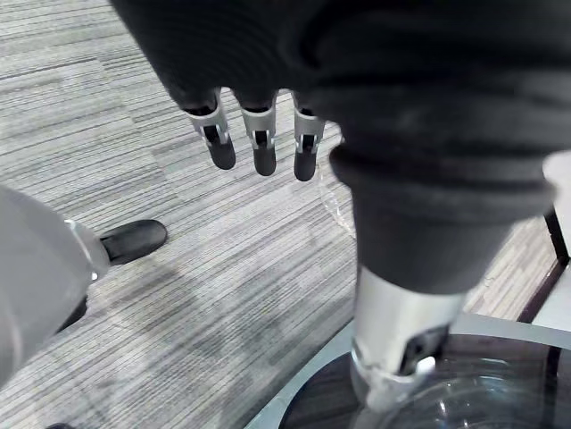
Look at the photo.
- depth of point (106, 21)
(Unit: cm)
- Close to 55.4 cm.
- depth of point (311, 316)
(Unit: cm)
- Close to 67.8 cm.
- depth of point (465, 290)
(Unit: cm)
- Close to 5.9 cm.
- depth of point (465, 237)
(Unit: cm)
- Close to 4.9 cm.
- depth of point (331, 225)
(Unit: cm)
- Close to 74.2 cm.
- depth of point (396, 323)
(Unit: cm)
- Close to 6.7 cm.
- Roughly how far is point (465, 290) from point (331, 225) in the actual scene? (Unit: cm)
- approx 68.6 cm
- What distance separates point (107, 392) from the camera? (Unit: cm)
- About 48.2 cm.
